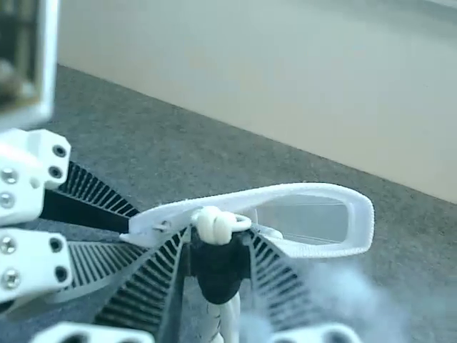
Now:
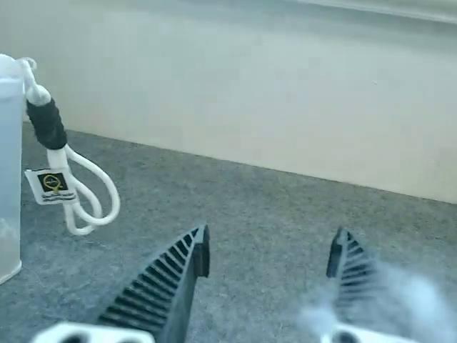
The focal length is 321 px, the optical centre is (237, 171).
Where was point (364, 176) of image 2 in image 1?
[397, 172]
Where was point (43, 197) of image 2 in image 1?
moved
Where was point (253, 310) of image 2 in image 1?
hidden
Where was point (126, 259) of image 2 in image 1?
hidden
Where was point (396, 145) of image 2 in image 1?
[436, 146]
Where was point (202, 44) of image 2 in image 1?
[257, 16]
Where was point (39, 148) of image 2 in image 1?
[87, 97]
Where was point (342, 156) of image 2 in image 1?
[378, 148]
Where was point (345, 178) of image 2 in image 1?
[376, 171]
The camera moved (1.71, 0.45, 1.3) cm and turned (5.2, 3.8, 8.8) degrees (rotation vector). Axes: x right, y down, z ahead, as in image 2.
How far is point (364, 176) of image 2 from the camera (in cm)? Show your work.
Match in image 1: (397, 172)
Lens distortion: small
With the camera's turn undone = (397, 172) rotated by (-5.2, -3.8, -8.8) degrees = (372, 178)
Parallax in x = 372 − 364 = 8 px, too small to triangulate
Depth by eye ≈ 52.5 cm
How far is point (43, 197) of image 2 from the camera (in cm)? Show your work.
Match in image 1: it moved, so can't triangulate
Depth by eye ≈ 25.1 cm
